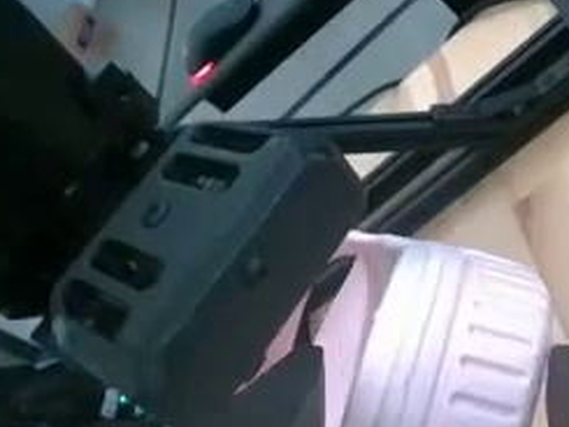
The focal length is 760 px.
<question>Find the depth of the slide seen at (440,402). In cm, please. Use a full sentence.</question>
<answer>The distance between the lens and the slide seen at (440,402) is 10.6 cm.</answer>
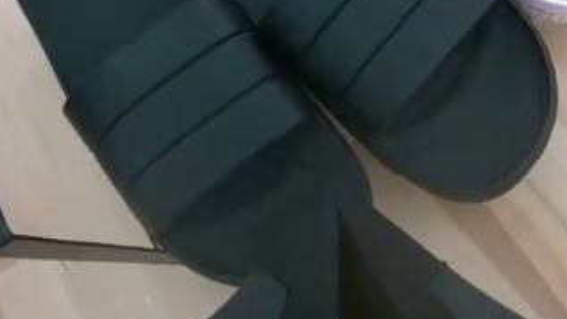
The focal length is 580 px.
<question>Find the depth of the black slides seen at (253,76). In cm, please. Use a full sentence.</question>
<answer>The distance between the lens and the black slides seen at (253,76) is 25.0 cm.</answer>
